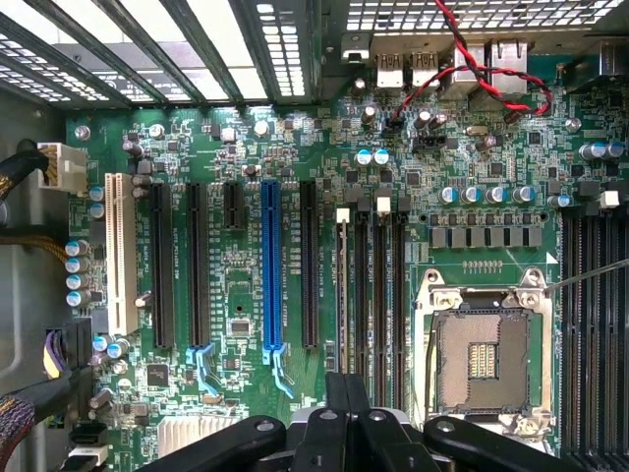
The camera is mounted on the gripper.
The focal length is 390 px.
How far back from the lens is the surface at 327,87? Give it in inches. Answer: 8.4 in
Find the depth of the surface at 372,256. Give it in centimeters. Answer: 21.3 cm
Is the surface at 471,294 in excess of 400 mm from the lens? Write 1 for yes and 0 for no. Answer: 0
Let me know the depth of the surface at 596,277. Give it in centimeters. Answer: 20.9 cm
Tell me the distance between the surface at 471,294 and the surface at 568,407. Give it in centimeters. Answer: 8.3 cm
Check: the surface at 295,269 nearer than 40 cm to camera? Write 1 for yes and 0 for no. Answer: 1
